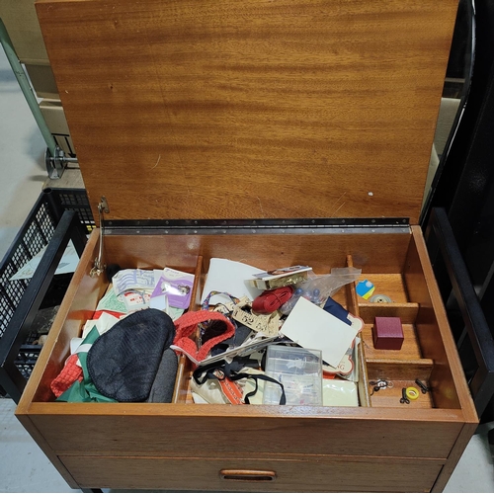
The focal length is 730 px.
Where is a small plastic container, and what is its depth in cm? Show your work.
Location: (293, 375)
Edge pixels: (275, 345), (311, 404)
Span in pixels = sqrt((311 - 275)^2 + (404 - 345)^2) = 69 px
Actual span: about 9.4 cm
Depth = focal length * actual span / span in pixels = 730 * 9.4 / 69 = 99.4 cm
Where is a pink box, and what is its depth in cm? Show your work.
Location: (387, 333)
Edge pixels: (385, 317), (389, 349)
Span in pixels = sqrt((389 - 385)^2 + (349 - 317)^2) = 32 px
Actual span: about 4.5 cm
Depth = focal length * actual span / span in pixels = 730 * 4.5 / 32 = 102.7 cm
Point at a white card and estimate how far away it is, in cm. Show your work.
Location: (318, 331)
Edge pixels: (289, 313), (348, 348)
Span in pixels = sqrt((348 - 289)^2 + (348 - 313)^2) = 69 px
Actual span: about 9.5 cm
Depth = focal length * actual span / span in pixels = 730 * 9.5 / 69 = 100.5 cm
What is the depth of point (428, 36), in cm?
89.4
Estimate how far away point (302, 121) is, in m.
0.968
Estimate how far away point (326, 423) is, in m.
0.858
